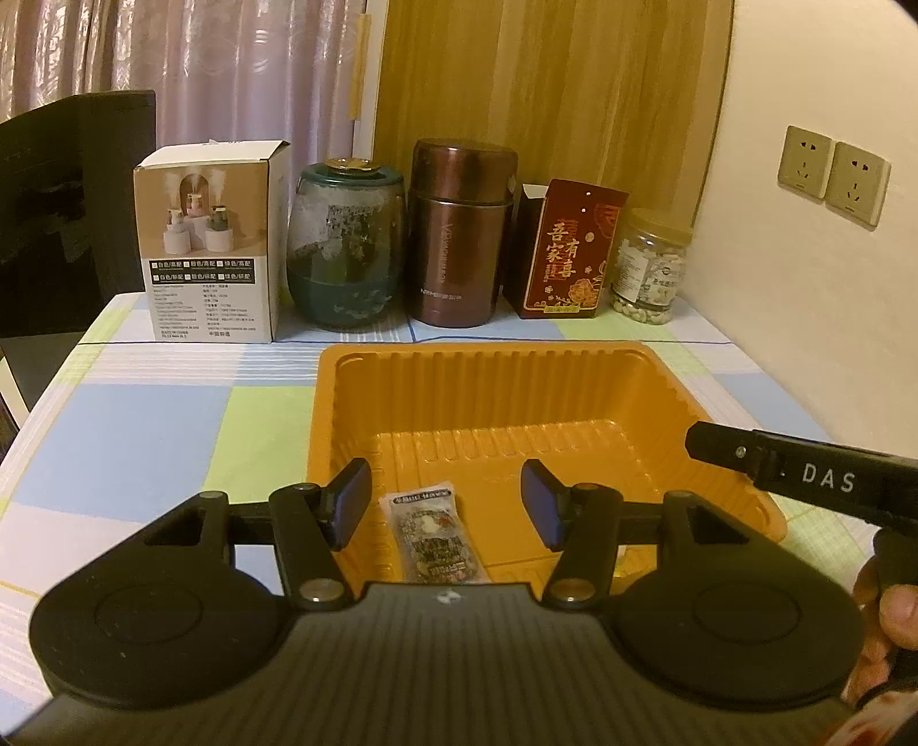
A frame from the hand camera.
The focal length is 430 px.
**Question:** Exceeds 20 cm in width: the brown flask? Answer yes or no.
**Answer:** No

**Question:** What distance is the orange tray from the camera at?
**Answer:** About 33.0 cm from the camera.

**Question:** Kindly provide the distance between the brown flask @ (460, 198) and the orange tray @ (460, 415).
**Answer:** Approximately 21.2 cm.

